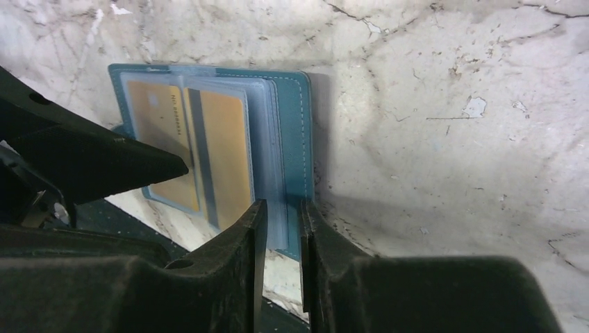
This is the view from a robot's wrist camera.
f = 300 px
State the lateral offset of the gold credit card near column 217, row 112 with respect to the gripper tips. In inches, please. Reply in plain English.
Maybe 1.3 in left.
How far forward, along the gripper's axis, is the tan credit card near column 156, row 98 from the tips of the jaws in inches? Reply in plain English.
Something like 2.7 in.
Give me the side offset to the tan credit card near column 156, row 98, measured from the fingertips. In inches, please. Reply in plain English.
Close to 3.1 in left.
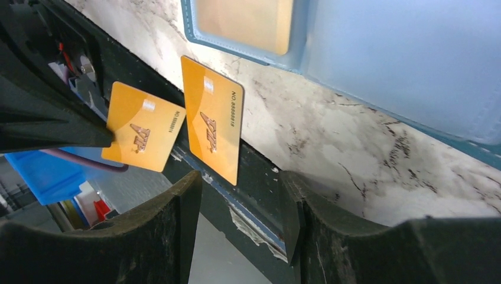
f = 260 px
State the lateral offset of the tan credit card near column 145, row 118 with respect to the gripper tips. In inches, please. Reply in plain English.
Maybe 3.0 in left.
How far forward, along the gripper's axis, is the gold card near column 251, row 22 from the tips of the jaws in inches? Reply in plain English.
Something like 0.9 in.
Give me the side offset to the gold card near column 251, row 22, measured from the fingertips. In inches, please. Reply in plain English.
Close to 0.3 in right.
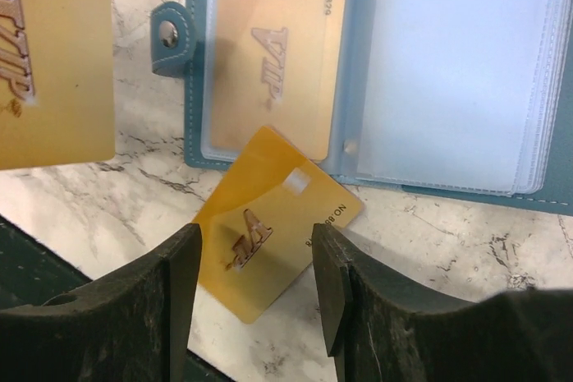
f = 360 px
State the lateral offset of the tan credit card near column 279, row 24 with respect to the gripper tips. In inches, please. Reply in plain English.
Maybe 0.4 in right.
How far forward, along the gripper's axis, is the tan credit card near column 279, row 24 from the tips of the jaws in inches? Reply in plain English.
Something like 2.3 in.
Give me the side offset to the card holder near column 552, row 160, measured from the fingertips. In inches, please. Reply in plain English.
Close to 3.7 in right.
